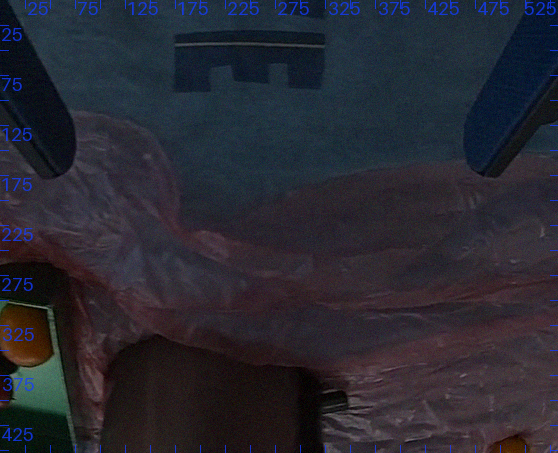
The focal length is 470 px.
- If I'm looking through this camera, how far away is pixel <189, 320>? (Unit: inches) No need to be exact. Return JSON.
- {"estimate_in": 10}
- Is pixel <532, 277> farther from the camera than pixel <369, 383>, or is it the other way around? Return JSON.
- {"estimate": "pixel <369, 383>"}
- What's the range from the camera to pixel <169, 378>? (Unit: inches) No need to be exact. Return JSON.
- {"estimate_in": 10}
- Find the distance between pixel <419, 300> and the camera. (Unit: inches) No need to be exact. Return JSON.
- {"estimate_in": 10}
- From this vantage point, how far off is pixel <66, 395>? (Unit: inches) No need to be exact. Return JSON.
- {"estimate_in": 10}
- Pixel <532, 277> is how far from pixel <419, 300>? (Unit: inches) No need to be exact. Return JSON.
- {"estimate_in": 3}
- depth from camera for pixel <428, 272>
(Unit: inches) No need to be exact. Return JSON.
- {"estimate_in": 9}
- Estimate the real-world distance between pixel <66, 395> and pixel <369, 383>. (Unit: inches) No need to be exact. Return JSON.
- {"estimate_in": 8}
